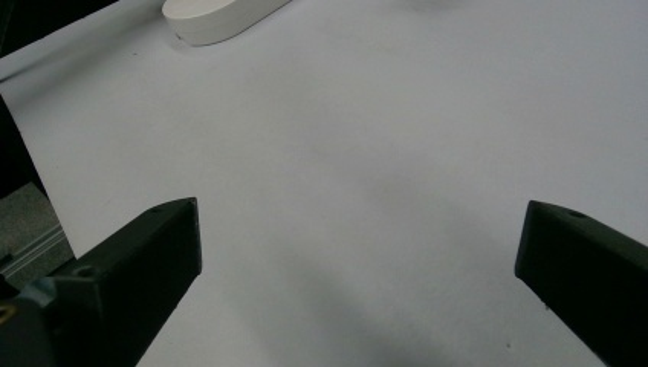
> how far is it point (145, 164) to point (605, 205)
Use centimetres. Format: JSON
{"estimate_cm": 27.6}
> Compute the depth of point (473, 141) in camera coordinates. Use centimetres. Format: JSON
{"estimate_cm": 18.8}
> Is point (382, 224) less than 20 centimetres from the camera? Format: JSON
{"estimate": true}
